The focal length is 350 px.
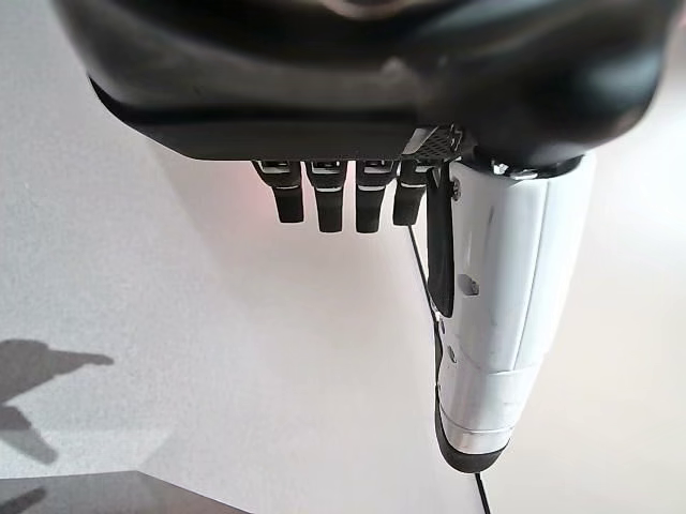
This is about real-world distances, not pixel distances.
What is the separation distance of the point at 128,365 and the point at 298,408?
10.40 inches

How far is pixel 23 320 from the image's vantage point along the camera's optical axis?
1.088ft

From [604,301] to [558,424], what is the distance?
37.6 centimetres

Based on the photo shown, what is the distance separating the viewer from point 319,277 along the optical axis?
0.72 m

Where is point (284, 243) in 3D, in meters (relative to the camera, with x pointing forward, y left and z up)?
(0.675, 0.132, 0.016)

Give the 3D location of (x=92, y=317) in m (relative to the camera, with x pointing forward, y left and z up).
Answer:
(0.378, 0.283, -0.072)

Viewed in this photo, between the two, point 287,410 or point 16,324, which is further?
point 287,410

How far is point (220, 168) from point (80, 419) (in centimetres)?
41.6

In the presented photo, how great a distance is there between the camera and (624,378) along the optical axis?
3.026 ft

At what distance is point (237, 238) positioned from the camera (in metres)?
0.58

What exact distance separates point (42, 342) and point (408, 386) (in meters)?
0.70

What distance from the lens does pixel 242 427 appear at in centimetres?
46.9

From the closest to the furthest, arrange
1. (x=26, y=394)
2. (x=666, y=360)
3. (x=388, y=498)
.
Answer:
(x=26, y=394) → (x=388, y=498) → (x=666, y=360)

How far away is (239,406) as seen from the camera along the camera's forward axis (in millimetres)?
476

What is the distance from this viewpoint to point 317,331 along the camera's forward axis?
655 millimetres

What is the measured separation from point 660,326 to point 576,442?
385 mm

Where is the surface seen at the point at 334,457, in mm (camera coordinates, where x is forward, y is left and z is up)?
(575, 29, -342)

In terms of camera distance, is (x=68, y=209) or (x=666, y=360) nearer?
(x=68, y=209)

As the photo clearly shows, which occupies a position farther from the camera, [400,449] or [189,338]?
[400,449]

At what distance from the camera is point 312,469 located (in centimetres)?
53.2

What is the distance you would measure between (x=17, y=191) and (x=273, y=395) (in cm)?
40.1

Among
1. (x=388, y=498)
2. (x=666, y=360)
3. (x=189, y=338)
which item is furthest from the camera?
(x=666, y=360)

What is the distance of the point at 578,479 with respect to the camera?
918 millimetres
